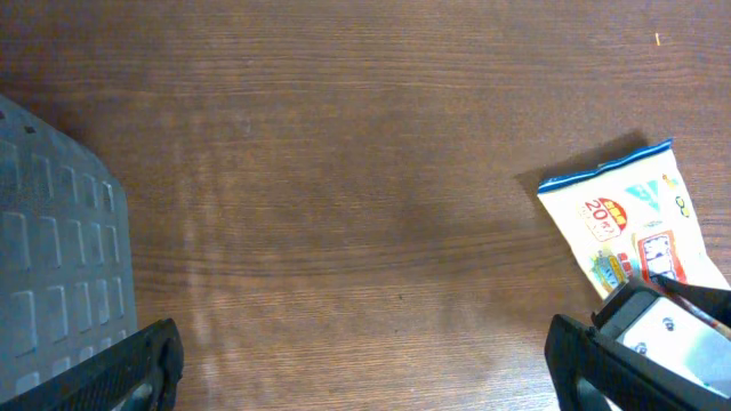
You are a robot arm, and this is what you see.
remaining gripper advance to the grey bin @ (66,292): 3.9 inches
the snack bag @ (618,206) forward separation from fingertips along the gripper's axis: 8.3 inches
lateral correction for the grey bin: left
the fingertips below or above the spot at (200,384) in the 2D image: above
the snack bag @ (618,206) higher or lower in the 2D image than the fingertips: higher
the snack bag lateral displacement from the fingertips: right: 8.4 inches
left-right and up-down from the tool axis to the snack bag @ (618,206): right: 8.4 inches, down: 2.6 inches
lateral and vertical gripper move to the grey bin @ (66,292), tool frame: left: 6.9 inches, down: 2.6 inches
